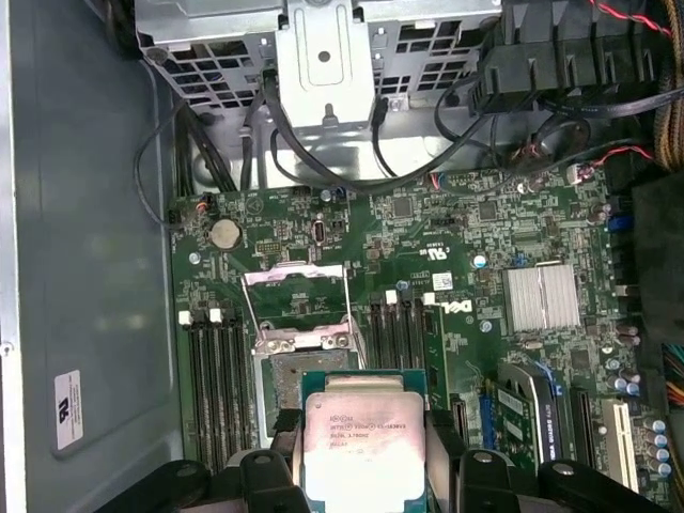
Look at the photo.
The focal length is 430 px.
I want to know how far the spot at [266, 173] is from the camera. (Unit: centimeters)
31.1 cm.
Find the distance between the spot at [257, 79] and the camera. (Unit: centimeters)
26.8 cm.
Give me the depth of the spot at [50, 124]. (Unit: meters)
0.175 m.
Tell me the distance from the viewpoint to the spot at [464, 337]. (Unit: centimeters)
28.6 cm.
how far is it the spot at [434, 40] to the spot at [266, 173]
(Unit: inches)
5.6 in.
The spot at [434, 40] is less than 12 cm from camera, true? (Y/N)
N.
